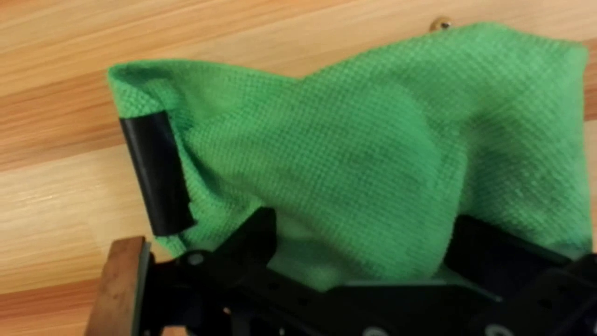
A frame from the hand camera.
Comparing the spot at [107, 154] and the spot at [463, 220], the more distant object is the spot at [107, 154].
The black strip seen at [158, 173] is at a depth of 142 mm.
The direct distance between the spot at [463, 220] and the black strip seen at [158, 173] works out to 128 mm.
